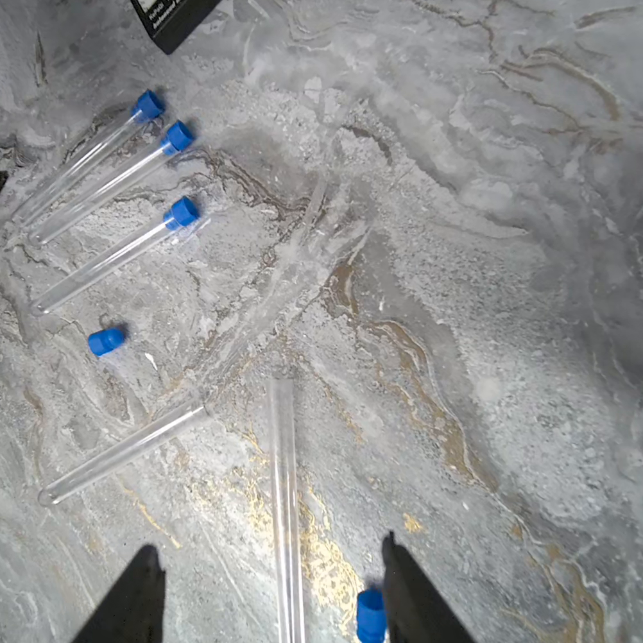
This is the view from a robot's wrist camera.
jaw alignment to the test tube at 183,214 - left: 6.5 centimeters; up: 2.3 centimeters
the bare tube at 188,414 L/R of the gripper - left
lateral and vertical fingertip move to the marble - right: 12.2 centimeters; up: 5.8 centimeters
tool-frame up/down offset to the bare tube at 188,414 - down: 8.3 centimeters
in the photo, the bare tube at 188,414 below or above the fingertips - above
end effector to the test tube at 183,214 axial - 22.3 centimeters
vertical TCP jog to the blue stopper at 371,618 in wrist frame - down: 12.2 centimeters
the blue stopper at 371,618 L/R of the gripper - right
